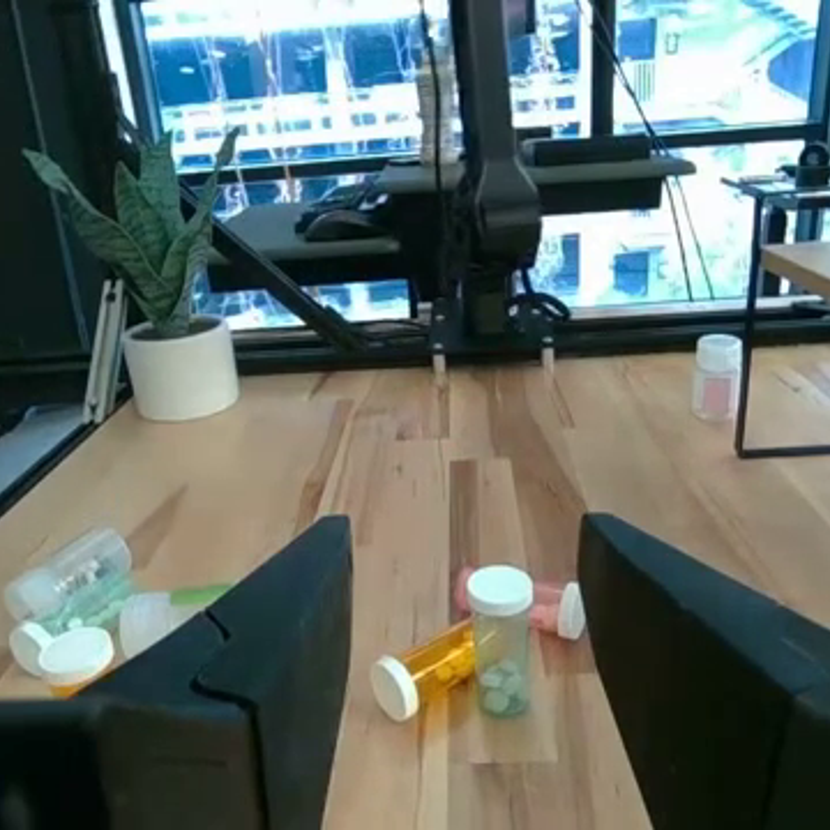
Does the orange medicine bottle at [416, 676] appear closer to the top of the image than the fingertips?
no
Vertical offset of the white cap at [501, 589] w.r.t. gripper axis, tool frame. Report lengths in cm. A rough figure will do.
down by 11 centimeters
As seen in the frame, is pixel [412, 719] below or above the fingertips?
below
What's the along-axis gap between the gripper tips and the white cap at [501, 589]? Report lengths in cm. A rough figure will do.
16 centimeters
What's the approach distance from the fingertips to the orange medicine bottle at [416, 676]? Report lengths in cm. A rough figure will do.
17 centimeters
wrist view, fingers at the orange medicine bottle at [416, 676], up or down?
down
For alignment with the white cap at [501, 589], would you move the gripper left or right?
right
